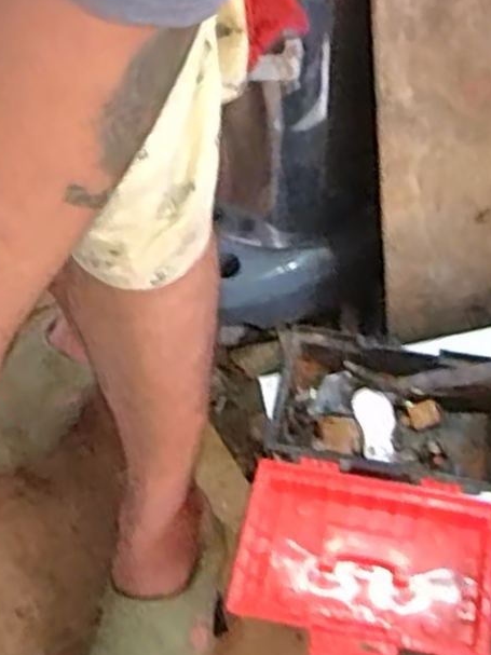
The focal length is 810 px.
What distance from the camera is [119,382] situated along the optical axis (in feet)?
2.032

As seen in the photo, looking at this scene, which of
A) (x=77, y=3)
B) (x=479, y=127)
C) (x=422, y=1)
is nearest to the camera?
(x=77, y=3)

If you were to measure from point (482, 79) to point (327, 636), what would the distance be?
48.8 centimetres

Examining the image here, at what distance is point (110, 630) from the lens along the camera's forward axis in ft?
2.349

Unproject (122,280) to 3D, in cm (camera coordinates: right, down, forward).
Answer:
(-8.1, -3.1, 54.3)

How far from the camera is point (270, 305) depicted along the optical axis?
0.955 metres

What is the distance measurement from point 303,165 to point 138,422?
1.313 feet

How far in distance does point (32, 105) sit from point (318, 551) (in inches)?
18.77

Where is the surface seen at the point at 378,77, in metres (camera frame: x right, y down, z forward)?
(0.115, -0.217, 0.703)

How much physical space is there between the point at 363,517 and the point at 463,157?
1.132ft

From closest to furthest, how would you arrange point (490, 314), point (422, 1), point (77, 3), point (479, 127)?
point (77, 3), point (422, 1), point (479, 127), point (490, 314)

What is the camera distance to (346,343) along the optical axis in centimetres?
73.4

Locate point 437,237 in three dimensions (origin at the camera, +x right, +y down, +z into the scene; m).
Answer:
(0.193, -0.090, 0.809)

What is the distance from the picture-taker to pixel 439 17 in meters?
0.679

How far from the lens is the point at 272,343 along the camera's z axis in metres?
0.950

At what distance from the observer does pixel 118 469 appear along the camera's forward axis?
0.901 meters

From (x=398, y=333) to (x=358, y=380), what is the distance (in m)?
0.146

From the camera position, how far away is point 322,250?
925 millimetres

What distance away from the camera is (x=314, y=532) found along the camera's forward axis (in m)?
0.682

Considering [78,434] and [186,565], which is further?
[78,434]

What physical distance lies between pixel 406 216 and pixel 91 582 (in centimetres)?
48.2

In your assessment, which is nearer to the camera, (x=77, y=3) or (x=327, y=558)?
(x=77, y=3)
